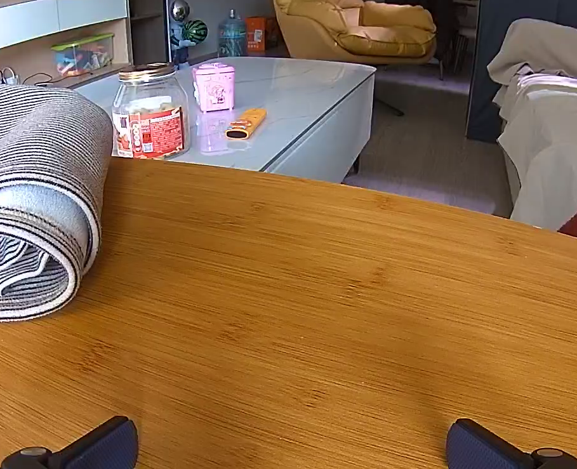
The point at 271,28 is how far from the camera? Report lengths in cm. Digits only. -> 468.0
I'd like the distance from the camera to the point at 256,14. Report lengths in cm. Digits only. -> 441.6
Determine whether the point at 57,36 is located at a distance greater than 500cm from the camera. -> no
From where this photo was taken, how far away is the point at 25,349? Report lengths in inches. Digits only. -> 7.2
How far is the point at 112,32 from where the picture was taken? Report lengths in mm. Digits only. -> 2554
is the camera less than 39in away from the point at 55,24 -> no
